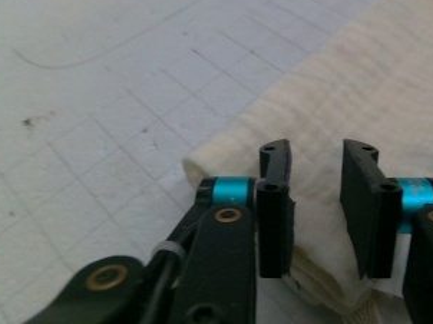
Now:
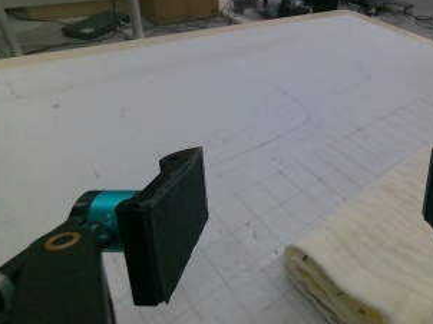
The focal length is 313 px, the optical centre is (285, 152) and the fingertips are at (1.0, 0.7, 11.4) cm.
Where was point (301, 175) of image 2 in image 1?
[225, 50]
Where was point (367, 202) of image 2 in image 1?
[311, 75]
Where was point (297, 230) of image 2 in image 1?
[216, 126]
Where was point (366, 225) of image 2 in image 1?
[306, 115]
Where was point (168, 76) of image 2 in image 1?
out of view
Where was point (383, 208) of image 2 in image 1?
[334, 84]
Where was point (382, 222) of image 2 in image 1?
[329, 109]
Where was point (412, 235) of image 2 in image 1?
[370, 126]
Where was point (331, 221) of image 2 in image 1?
[257, 112]
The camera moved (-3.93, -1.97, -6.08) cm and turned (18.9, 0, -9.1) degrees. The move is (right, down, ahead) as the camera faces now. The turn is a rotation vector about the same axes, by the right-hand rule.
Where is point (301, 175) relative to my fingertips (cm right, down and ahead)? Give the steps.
Match in image 1: (225, 50)
Lens distortion: small
With the camera's turn undone = (225, 50) rotated by (-18.9, 0, 9.1) degrees = (236, 149)
Disparity in x = 236 - 301 = -65 px
Pixels from centre = 236 - 285 = -49 px
Depth = (focal length * move right - pixels from centre * move ahead) / disparity = (313 * (-3.93) - (-49) * (-6.08)) / (-65) = (-1230.09 - 297.92) / (-65) = -1528.01 / (-65) = 23.5 cm
Right of the camera = (x - centre x) * depth / focal length = (301 - 285) * 23.5 / 313 = 1.2 cm
Down from the camera = (y - centre y) * depth / focal length = (175 - 152) * 23.5 / 313 = 1.7 cm
Offset = (right, down, depth) - fingertips = (1.2, 1.7, 23.5) - (1.0, 0.7, 11.4) = (0.2, 1.0, 12.1) cm
Between the fingers? no
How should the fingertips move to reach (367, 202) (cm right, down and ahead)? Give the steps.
Match in image 1: (311, 75)
Lens distortion: small
With the camera's turn undone = (311, 75) rotated by (-18.9, 0, 9.1) degrees = (314, 184)
Disparity in x = 314 - 367 = -53 px
Pixels from centre = 314 - 285 = 29 px
Depth = (focal length * move right - pixels from centre * move ahead) / disparity = (313 * (-3.93) - 29 * (-6.08)) / (-53) = (-1230.09 - (-176.32)) / (-53) = -1053.77 / (-53) = 19.9 cm
Right of the camera = (x - centre x) * depth / focal length = (367 - 285) * 19.9 / 313 = 5.2 cm
Down from the camera = (y - centre y) * depth / focal length = (202 - 152) * 19.9 / 313 = 3.2 cm
Offset = (right, down, depth) - fingertips = (5.2, 3.2, 19.9) - (1.0, 0.7, 11.4) = (4.2, 2.5, 8.5) cm
Between the fingers? no
